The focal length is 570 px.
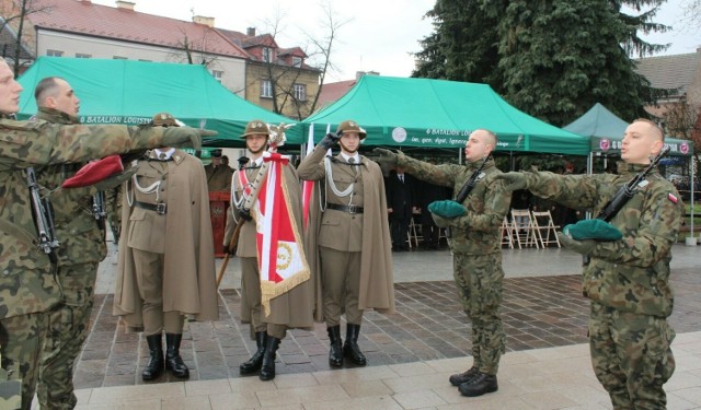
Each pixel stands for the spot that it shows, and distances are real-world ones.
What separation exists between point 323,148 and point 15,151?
2.62m

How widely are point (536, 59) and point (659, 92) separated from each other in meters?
7.34

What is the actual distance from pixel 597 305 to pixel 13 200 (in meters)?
3.06

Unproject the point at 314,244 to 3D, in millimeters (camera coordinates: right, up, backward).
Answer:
(-319, -353, -5074)

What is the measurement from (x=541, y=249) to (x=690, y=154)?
486cm

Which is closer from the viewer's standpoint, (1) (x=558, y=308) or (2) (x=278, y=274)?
(2) (x=278, y=274)

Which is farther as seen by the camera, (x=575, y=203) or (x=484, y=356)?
(x=484, y=356)

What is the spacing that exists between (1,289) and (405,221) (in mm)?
10689

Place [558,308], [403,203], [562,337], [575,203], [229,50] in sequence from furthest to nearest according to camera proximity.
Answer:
1. [229,50]
2. [403,203]
3. [558,308]
4. [562,337]
5. [575,203]

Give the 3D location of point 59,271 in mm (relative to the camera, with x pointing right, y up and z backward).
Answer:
(-1804, -414, -3518)

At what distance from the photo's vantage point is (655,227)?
114 inches

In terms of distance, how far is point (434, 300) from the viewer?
7.74 m

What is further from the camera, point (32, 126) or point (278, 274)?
point (278, 274)

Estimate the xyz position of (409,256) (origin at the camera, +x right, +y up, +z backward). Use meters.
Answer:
(1.26, -1.11, -12.18)

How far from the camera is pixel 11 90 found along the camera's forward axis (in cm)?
254

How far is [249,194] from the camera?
4.89m

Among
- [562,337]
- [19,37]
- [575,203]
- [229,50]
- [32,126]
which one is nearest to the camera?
[32,126]

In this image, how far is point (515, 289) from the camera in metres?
8.62

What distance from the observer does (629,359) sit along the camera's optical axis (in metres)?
3.02

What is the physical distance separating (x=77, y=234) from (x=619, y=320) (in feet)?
10.7

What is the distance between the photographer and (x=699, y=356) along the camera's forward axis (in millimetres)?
5359

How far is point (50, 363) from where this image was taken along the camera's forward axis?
3398 mm

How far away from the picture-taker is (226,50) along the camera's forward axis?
4578 centimetres
